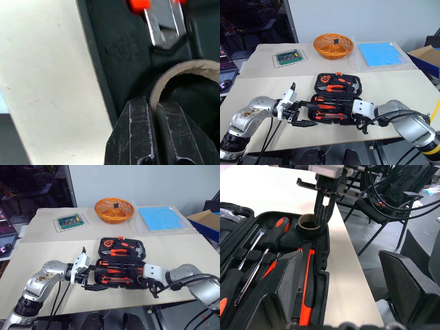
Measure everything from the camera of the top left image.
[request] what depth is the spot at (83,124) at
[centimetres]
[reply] 13.9 centimetres
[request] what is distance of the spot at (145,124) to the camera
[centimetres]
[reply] 7.6 centimetres
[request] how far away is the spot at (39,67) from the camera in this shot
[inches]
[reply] 5.7 inches
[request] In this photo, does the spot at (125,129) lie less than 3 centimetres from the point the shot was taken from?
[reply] no
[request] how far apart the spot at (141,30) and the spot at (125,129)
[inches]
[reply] 2.5 inches
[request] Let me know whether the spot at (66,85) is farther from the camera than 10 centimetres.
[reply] yes
